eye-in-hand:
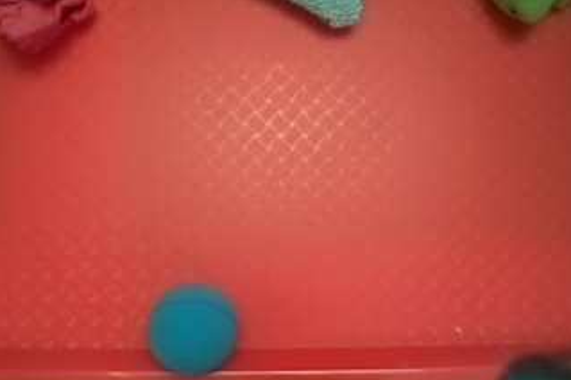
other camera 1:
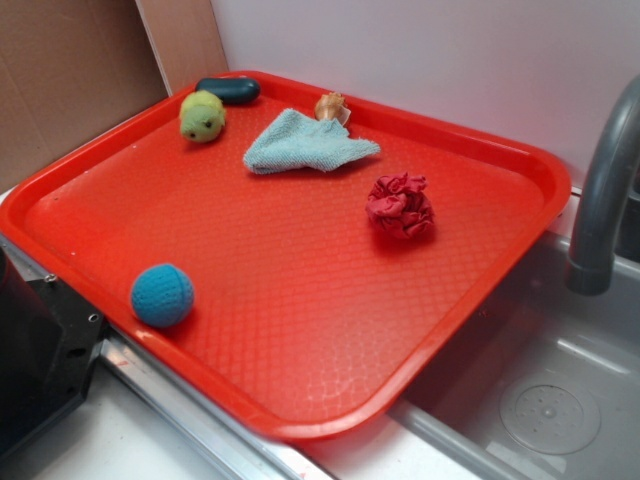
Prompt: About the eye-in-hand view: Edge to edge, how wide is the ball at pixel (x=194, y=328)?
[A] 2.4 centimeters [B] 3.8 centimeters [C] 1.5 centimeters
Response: [B]

